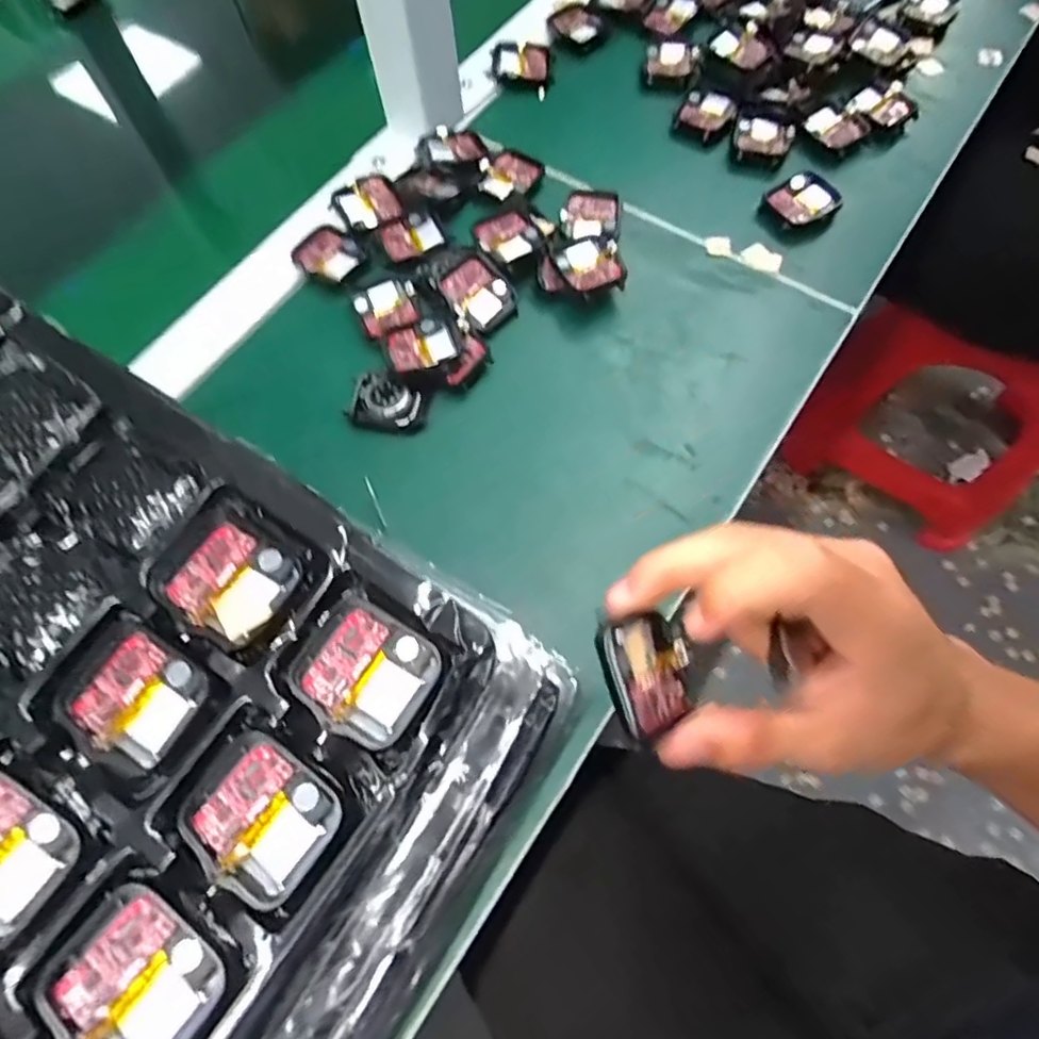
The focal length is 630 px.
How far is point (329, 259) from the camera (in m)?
0.40
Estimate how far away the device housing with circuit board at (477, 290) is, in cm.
37.3
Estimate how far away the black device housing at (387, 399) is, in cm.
35.4
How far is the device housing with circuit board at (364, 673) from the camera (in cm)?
20.2
